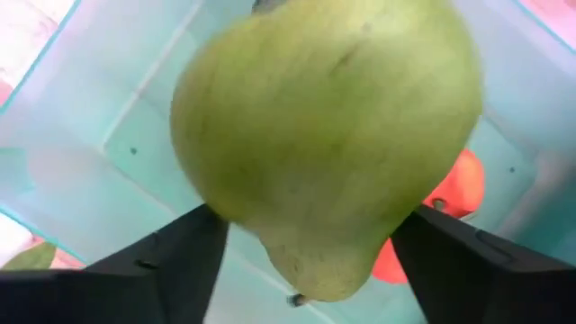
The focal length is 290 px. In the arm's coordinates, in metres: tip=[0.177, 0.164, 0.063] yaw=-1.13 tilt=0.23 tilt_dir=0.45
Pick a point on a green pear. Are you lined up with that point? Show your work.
Green pear: pixel (333, 136)
Where the gripper would land: (314, 209)
Error right in the image ≈ 0.002 m
Error up in the image ≈ 0.029 m
Image right, in the arm's axes = (cos(yaw), sin(yaw)) = (cos(-1.13), sin(-1.13)) = (0.427, -0.904)
Image up, in the arm's axes = (-sin(yaw), cos(yaw)) = (0.904, 0.427)
Move = error right * image right + error up * image up = 0.002 * (0.427, -0.904) + 0.029 * (0.904, 0.427) = (0.027, 0.011) m
Goal = tip + move = (0.177, 0.164) + (0.027, 0.011) = (0.204, 0.175) m
Distance to move = sqrt(0.027^2 + 0.011^2) = 0.029 m
Lined up (within 0.02 m)? 0.029 >= 0.02, so no
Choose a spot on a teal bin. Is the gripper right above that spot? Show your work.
Teal bin: pixel (108, 136)
Where the gripper would land: (314, 209)
Error right in the image ≈ -0.119 m
Error up in the image ≈ 0.024 m
Image right, in the arm's axes = (cos(yaw), sin(yaw)) = (cos(-1.13), sin(-1.13)) = (0.427, -0.904)
Image up, in the arm's axes = (-sin(yaw), cos(yaw)) = (0.904, 0.427)
Move = error right * image right + error up * image up = -0.119 * (0.427, -0.904) + 0.024 * (0.904, 0.427) = (-0.029, 0.118) m
Goal = tip + move = (0.177, 0.164) + (-0.029, 0.118) = (0.148, 0.282) m
Distance to move = sqrt((-0.029)^2 + 0.118^2) = 0.122 m
Lined up (within 0.02 m)? 0.122 >= 0.02, so no
